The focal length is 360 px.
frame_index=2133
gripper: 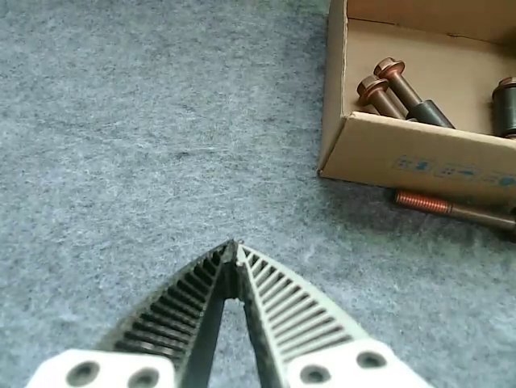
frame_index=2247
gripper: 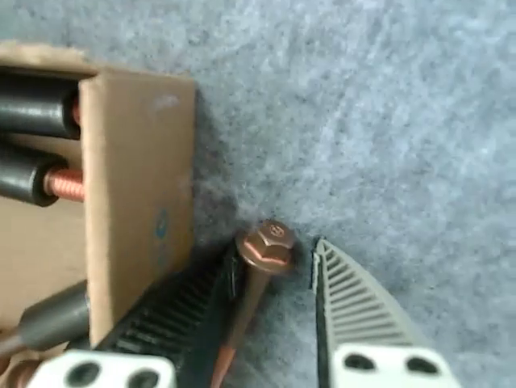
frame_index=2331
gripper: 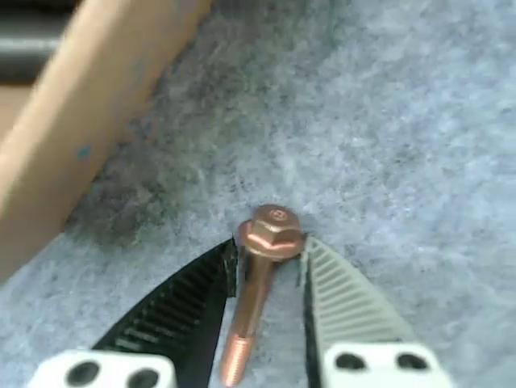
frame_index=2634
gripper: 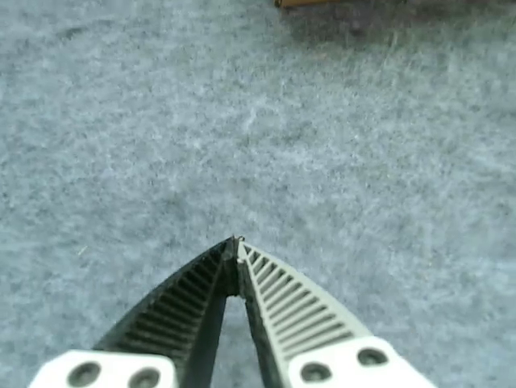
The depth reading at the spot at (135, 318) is 8.7 cm.
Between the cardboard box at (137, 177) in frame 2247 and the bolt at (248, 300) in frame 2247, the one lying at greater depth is the bolt.
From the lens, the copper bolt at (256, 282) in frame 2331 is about 12.1 cm away.
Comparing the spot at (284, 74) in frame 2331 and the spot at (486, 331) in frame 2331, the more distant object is the spot at (486, 331) in frame 2331.
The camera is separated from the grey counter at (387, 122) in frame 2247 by 10.9 cm.
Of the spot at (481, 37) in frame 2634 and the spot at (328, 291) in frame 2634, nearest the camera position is the spot at (328, 291) in frame 2634.
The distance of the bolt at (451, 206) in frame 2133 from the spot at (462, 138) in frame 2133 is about 4.9 cm.
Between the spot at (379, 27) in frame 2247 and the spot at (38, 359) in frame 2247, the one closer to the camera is the spot at (379, 27) in frame 2247.
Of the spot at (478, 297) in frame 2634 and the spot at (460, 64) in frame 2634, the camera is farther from the spot at (460, 64) in frame 2634.
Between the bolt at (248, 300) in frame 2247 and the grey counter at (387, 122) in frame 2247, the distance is 7.1 cm.
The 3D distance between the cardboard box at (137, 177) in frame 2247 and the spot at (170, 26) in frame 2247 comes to 5.5 cm.
